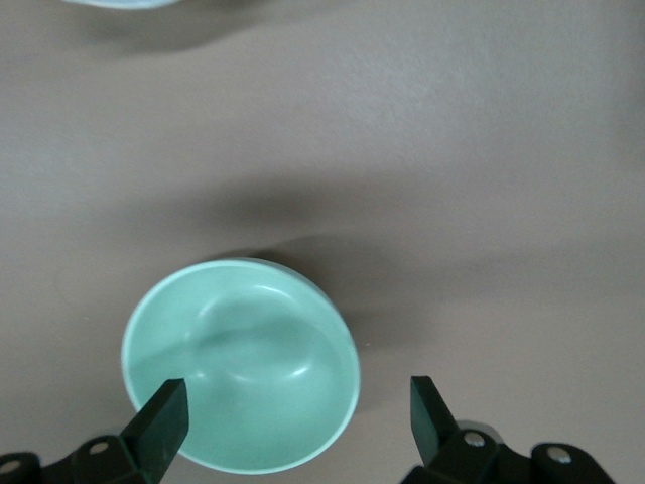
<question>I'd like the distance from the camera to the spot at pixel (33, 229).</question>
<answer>About 10.2 inches</answer>
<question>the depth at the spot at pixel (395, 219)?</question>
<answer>About 9.5 inches</answer>
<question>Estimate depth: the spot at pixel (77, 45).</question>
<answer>About 9.0 inches</answer>
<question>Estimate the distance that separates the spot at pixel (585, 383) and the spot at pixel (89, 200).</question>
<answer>About 13.8 inches</answer>
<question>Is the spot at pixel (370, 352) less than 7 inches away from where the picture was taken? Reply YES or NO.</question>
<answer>NO</answer>
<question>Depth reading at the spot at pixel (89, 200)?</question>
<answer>About 9.9 inches</answer>
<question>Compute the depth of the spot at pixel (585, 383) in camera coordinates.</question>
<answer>About 10.2 inches</answer>
